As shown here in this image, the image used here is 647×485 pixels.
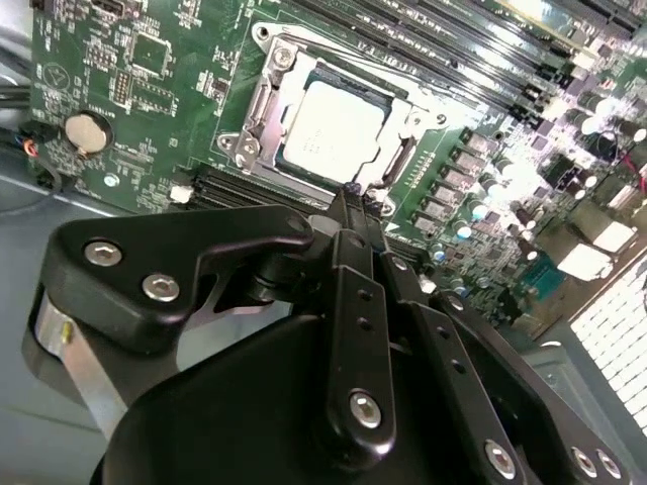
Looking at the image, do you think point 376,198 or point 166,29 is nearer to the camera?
point 166,29

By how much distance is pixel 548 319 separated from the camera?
237 millimetres

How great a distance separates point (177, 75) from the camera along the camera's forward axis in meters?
0.190

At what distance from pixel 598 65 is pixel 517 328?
0.486ft

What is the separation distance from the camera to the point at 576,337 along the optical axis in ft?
0.712

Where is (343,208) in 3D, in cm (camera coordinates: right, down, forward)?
(0.8, -1.2, 14.6)

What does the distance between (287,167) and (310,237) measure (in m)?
0.107

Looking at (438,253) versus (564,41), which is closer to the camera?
(564,41)

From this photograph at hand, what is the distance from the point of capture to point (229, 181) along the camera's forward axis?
216 millimetres

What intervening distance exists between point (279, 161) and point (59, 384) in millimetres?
149

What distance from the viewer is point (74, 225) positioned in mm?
74

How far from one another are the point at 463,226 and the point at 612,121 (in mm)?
88

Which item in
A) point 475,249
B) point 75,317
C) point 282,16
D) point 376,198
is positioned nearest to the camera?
point 75,317

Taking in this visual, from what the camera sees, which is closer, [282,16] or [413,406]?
[413,406]

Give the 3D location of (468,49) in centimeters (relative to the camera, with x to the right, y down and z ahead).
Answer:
(6.6, -8.6, 17.9)

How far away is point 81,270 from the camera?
66mm

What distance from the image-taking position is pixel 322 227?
0.129 meters

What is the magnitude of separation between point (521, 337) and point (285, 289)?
0.656 ft

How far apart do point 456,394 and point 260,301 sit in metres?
0.056

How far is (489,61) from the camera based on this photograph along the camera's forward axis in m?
0.182

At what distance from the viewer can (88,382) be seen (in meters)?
0.068

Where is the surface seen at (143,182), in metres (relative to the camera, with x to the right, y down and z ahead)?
(-0.099, -0.032, 0.221)

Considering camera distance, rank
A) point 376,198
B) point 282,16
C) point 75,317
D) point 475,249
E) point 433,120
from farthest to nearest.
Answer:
point 475,249 > point 376,198 > point 433,120 > point 282,16 > point 75,317
